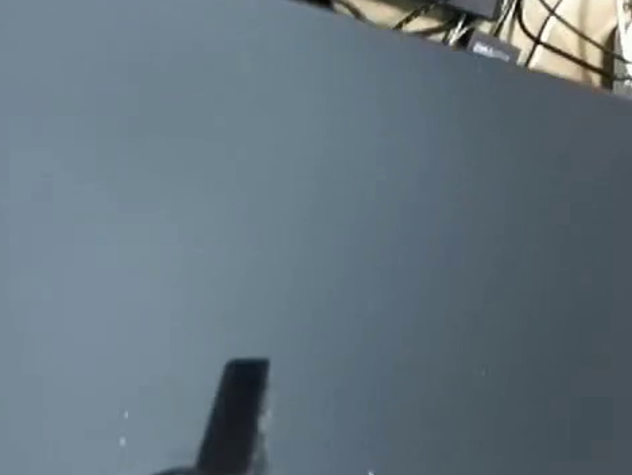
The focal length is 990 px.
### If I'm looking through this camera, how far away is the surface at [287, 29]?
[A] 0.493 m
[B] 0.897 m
A

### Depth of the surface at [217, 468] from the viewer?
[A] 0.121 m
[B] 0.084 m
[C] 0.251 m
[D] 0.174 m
A

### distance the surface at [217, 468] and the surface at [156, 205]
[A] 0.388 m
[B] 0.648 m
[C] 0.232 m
A

